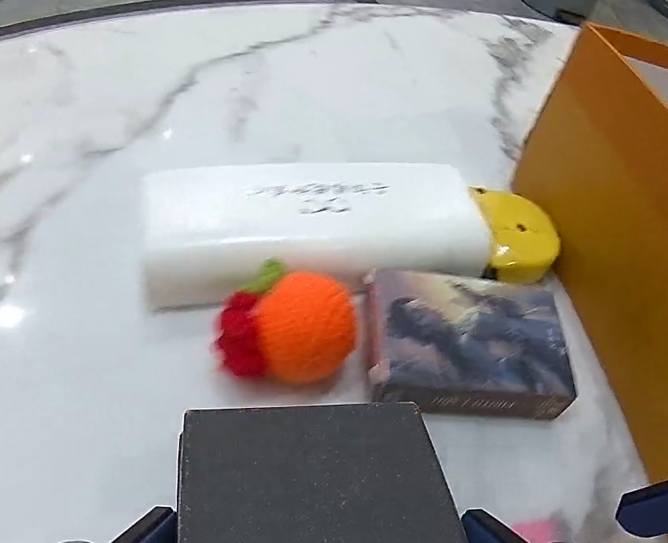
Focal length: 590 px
> What's the distance to the spot at column 240, row 114 from the camera position? No need to be exact.
34 cm
> Give an estimate of the distance between the spot at column 281, row 31 and the spot at column 137, row 167. No need to be exact.
18 cm
> What depth does the camera see the spot at column 119, row 82 at? No need to be exact.
34 cm
